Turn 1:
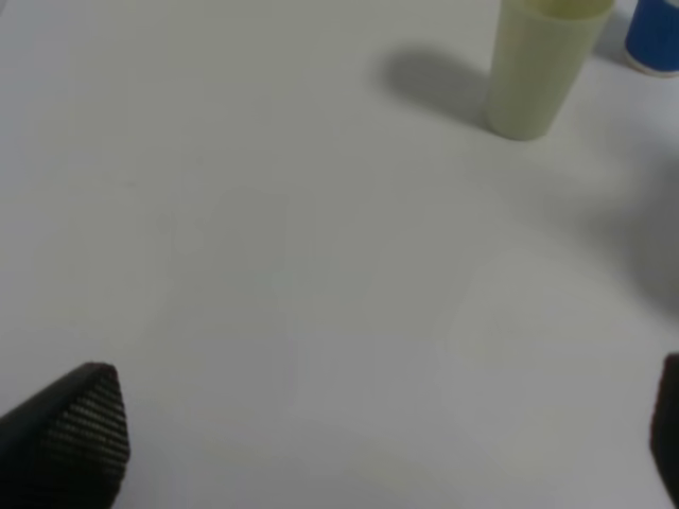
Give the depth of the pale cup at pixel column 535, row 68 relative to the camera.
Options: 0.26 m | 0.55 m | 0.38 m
0.38 m

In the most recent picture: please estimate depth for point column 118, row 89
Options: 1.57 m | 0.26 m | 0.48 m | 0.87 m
0.48 m

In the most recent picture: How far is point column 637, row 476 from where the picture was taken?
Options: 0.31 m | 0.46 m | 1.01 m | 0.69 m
0.31 m

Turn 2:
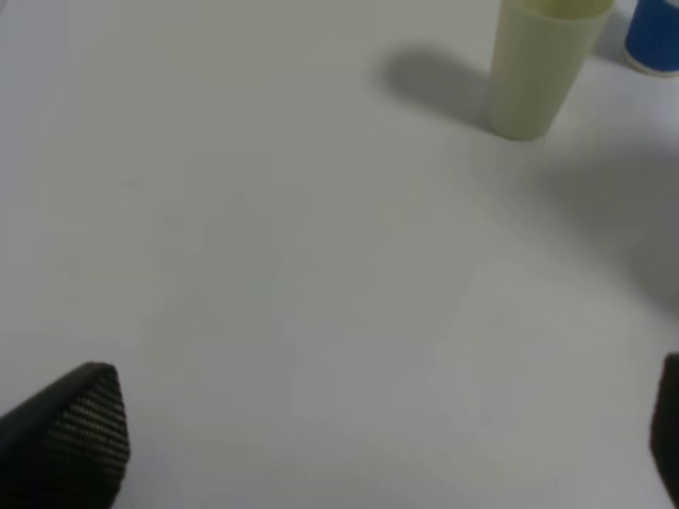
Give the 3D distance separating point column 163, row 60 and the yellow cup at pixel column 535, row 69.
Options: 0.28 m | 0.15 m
0.28 m

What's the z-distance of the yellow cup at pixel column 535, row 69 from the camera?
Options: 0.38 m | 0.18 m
0.38 m

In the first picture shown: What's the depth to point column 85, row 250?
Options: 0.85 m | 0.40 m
0.40 m

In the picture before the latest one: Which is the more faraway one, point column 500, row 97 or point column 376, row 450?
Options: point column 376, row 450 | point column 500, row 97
point column 500, row 97

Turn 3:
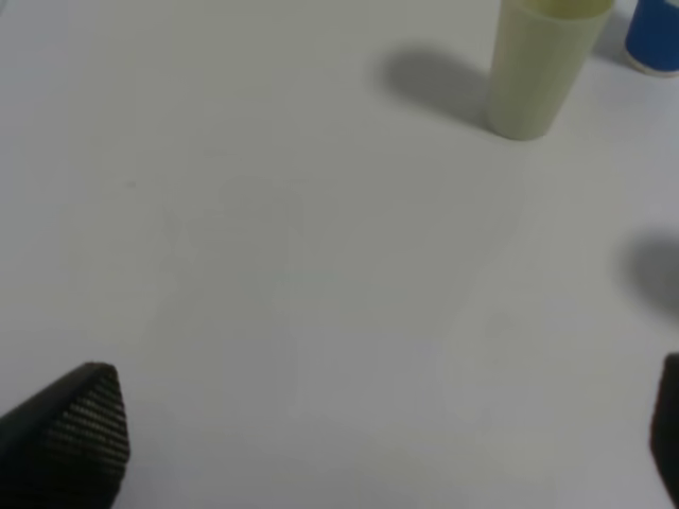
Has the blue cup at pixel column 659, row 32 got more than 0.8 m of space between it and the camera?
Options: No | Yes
No

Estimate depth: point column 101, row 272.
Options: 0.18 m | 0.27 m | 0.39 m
0.39 m

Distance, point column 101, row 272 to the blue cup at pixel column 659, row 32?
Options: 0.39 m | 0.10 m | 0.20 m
0.39 m

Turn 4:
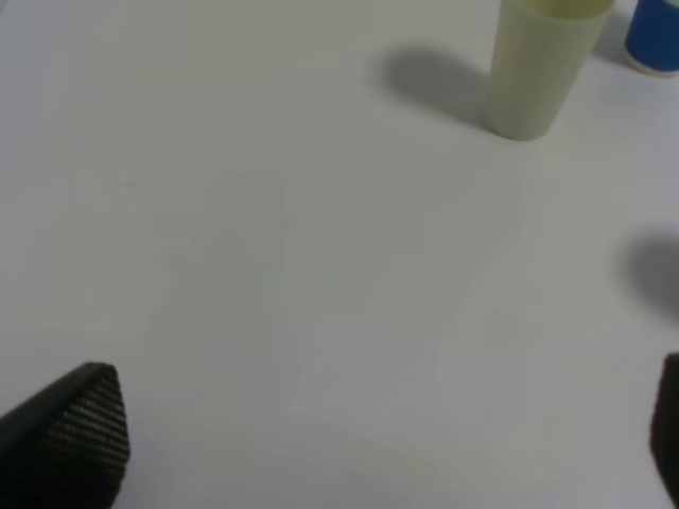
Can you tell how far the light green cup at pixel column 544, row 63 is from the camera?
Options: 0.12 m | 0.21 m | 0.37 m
0.37 m

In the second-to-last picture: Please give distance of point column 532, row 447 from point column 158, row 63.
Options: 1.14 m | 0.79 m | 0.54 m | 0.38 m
0.38 m

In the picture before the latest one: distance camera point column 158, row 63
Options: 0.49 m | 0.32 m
0.49 m

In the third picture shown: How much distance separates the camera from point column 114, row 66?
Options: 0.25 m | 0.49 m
0.49 m

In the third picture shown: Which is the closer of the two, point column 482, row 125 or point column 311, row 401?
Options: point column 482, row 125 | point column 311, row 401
point column 311, row 401

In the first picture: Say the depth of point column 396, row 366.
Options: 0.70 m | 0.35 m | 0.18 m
0.35 m

